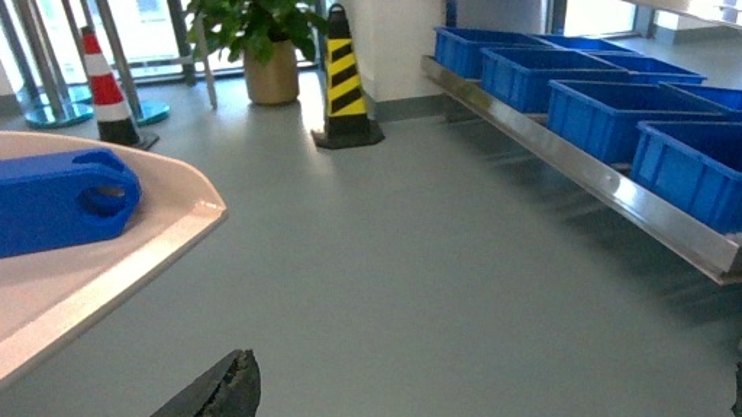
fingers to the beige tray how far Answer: 0.255 metres
